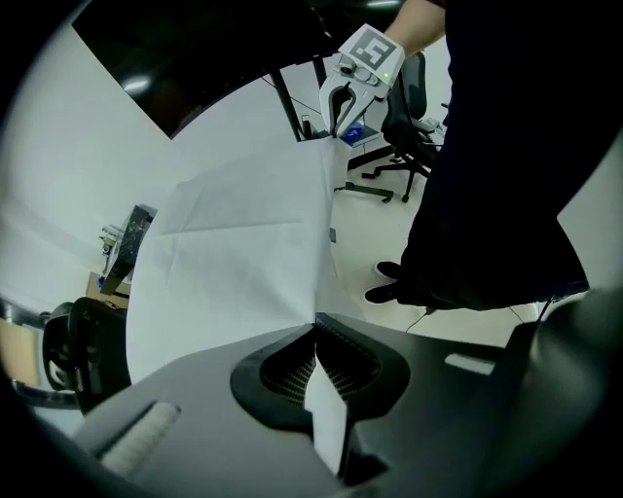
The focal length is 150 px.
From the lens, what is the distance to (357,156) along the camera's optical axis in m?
1.235

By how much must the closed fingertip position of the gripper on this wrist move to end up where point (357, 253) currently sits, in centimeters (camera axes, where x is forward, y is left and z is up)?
(89.0, -29.6, -1.5)

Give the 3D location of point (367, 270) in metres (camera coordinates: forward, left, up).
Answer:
(0.945, -0.358, -0.184)

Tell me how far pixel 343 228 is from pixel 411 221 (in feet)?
1.759

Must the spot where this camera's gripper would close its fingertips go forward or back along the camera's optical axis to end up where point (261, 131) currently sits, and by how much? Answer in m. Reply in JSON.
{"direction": "forward", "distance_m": 0.698}

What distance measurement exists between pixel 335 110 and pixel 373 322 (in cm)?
100.8

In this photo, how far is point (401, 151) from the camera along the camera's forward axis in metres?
0.776

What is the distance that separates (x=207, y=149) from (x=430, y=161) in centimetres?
141.7

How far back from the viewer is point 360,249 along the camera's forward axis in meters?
1.007

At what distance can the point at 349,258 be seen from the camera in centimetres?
99.8

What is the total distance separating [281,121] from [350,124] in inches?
34.49

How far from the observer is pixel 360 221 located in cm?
108.3

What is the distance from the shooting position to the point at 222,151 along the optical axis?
805 mm

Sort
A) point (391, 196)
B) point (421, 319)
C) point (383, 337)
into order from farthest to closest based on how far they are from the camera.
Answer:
point (391, 196), point (421, 319), point (383, 337)

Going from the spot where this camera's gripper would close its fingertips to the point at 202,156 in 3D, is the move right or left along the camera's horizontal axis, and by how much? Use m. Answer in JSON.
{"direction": "left", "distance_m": 0.761}

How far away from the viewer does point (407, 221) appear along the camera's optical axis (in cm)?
100.9

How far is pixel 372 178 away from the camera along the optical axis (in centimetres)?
122.0

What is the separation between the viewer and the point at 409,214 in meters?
1.025

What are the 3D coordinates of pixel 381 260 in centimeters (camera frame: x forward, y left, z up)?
(95.1, -45.8, -11.4)

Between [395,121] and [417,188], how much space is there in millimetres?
608

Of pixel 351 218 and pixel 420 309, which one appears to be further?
pixel 351 218

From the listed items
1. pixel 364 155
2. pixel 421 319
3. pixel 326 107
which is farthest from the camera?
pixel 364 155

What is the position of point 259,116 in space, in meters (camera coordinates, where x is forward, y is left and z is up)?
(0.720, 0.343, 0.802)

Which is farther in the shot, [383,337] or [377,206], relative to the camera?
[377,206]

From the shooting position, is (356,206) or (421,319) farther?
(356,206)

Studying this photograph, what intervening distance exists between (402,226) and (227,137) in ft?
4.495

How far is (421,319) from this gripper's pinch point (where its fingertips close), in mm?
1045
